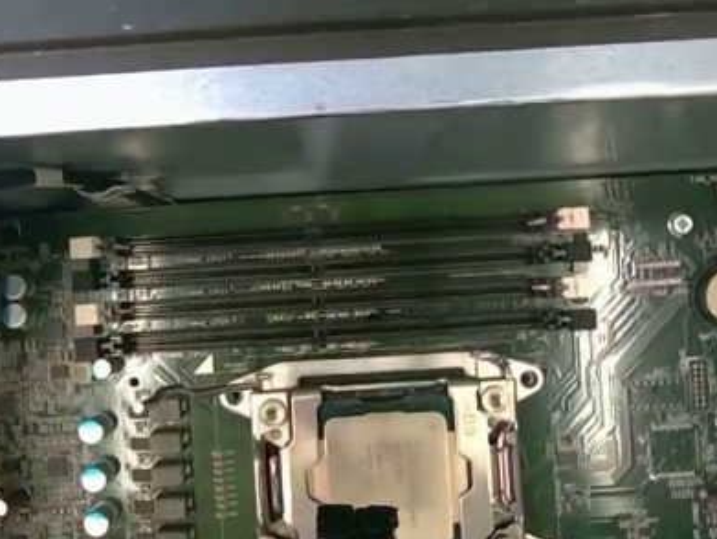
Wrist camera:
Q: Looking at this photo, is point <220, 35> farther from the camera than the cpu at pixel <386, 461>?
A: No.
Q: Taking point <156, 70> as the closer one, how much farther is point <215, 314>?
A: 146 millimetres.
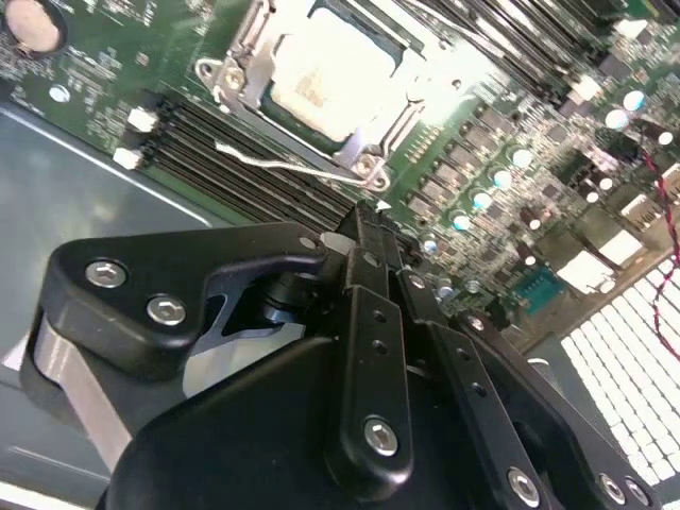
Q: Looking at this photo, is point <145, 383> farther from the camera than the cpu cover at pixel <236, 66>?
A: No.
